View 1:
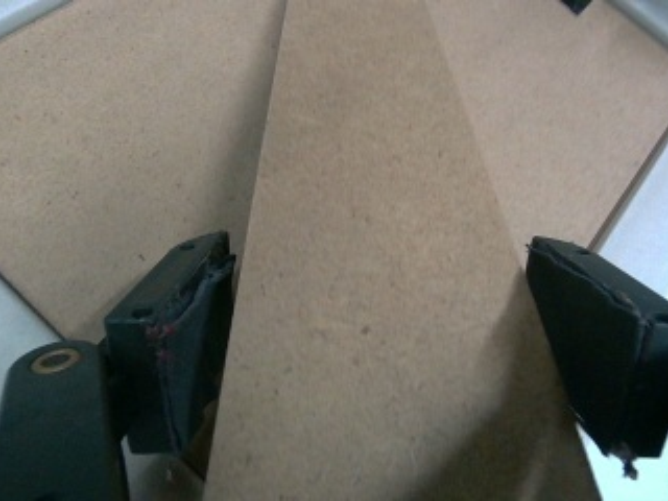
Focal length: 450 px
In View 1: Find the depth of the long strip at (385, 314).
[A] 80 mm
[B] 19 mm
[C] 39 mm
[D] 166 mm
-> A
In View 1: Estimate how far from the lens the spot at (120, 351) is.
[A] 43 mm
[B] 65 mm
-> B
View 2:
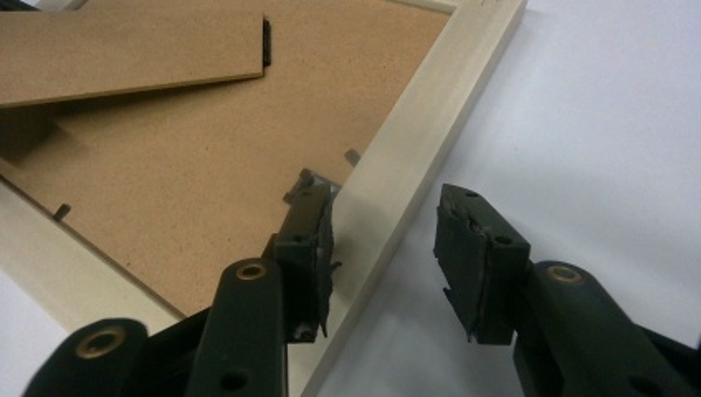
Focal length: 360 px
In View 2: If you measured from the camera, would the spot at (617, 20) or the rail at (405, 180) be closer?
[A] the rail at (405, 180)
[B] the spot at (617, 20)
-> A
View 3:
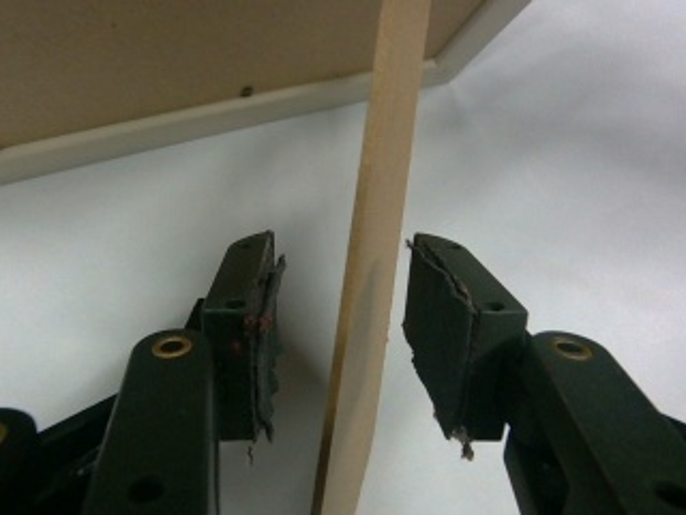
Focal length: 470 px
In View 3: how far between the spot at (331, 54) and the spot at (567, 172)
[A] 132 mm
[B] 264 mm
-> A
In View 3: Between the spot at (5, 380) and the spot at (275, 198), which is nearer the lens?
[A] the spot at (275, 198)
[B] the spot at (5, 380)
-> B
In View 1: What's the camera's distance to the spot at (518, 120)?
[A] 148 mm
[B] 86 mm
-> A
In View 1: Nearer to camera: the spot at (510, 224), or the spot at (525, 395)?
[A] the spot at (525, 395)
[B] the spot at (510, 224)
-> A
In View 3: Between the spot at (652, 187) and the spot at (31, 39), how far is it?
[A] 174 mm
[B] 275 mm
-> B
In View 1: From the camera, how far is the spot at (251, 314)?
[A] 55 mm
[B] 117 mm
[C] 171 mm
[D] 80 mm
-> D
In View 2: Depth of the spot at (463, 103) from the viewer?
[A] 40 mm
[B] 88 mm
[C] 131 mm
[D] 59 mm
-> C
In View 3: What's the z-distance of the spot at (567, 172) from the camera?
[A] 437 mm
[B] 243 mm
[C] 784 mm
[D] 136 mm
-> B
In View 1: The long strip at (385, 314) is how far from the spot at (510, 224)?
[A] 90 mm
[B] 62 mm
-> B
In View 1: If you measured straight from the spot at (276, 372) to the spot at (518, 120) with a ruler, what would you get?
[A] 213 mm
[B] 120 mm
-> B
